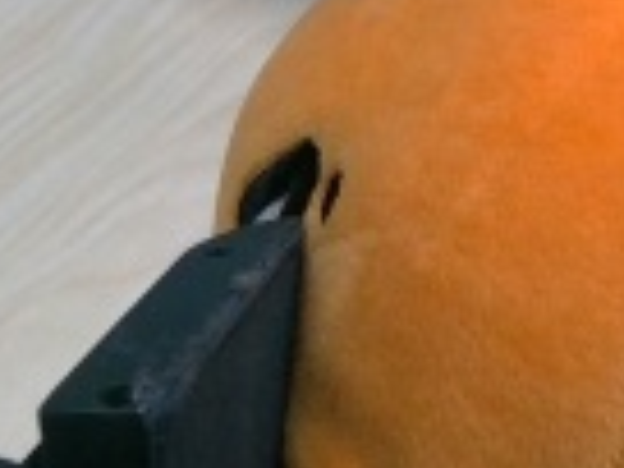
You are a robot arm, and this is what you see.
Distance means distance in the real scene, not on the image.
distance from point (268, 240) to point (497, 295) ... 0.024 m
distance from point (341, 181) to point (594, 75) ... 0.025 m
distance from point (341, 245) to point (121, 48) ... 0.205 m
